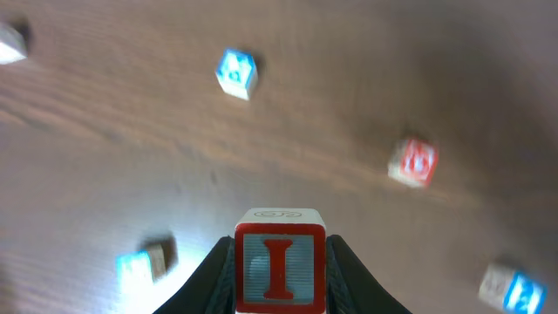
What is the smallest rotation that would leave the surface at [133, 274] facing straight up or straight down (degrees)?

3 degrees

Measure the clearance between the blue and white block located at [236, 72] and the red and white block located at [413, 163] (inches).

6.0 inches

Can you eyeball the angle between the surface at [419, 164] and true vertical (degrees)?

89 degrees

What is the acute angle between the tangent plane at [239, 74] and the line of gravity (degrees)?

90 degrees

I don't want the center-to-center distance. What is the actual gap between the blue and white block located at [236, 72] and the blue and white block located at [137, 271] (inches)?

6.6 inches

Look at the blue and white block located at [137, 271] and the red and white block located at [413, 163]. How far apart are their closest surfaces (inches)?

9.2 inches

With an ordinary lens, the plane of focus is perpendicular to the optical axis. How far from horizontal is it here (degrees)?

8 degrees

